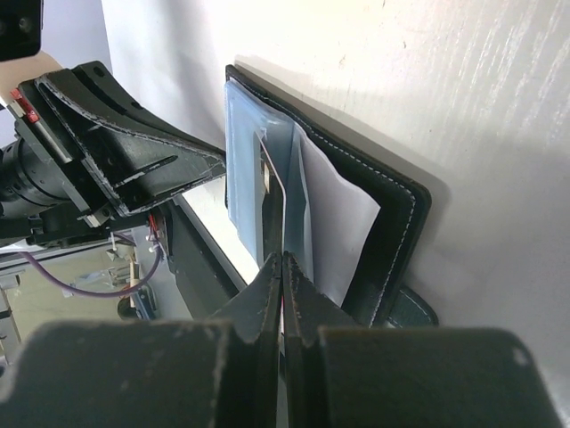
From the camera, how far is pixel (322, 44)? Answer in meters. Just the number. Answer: 0.144
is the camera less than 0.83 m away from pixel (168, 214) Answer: Yes.
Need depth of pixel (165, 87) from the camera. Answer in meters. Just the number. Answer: 0.352
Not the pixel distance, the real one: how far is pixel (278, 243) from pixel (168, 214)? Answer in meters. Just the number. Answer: 0.321
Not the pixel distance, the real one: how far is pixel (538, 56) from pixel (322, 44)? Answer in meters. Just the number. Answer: 0.084
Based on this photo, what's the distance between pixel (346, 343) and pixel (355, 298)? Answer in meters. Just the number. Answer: 0.123
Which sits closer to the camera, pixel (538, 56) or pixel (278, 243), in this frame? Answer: pixel (538, 56)
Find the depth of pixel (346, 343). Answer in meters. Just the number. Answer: 0.032
